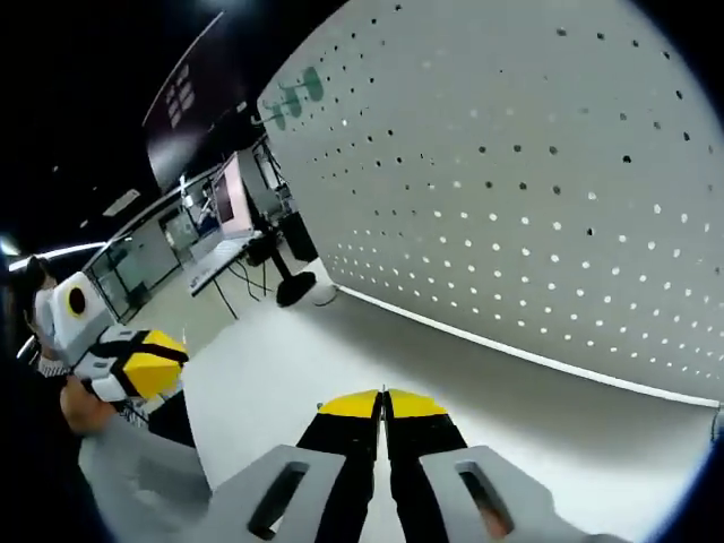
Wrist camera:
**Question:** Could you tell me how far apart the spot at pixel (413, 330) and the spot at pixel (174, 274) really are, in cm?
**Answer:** ~595.2 centimetres

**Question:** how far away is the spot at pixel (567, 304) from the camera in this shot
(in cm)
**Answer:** ~14.8 centimetres

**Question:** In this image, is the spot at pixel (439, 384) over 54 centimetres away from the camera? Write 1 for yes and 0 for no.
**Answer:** 0

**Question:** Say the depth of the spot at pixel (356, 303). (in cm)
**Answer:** ~39.4 centimetres

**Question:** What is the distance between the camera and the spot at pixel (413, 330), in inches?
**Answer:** ~12.0 inches

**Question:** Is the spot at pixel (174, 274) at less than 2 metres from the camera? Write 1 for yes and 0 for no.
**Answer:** 0

